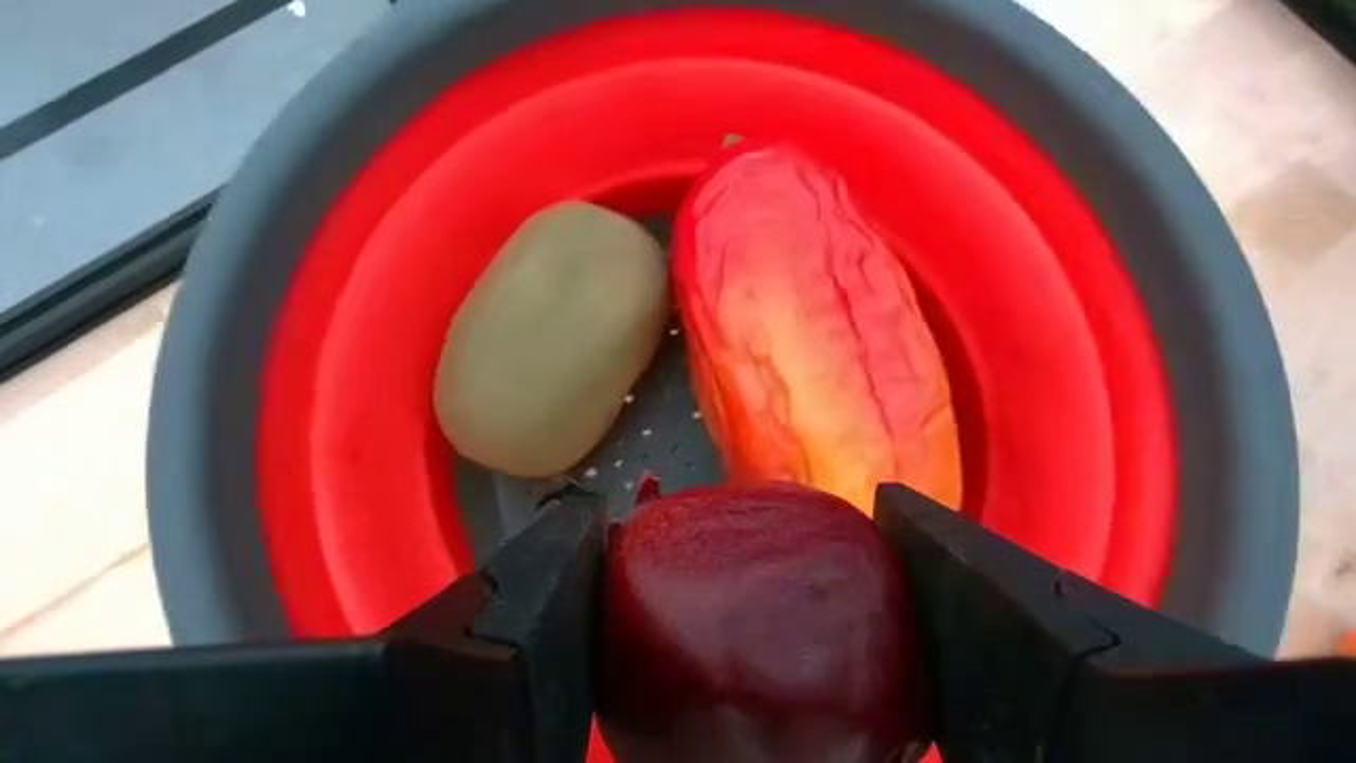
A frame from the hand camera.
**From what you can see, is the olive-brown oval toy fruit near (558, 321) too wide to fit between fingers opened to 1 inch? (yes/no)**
Yes.

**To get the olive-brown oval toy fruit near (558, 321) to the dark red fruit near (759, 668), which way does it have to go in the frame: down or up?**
Down.

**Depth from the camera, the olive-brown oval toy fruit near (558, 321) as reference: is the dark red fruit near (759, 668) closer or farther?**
Closer.

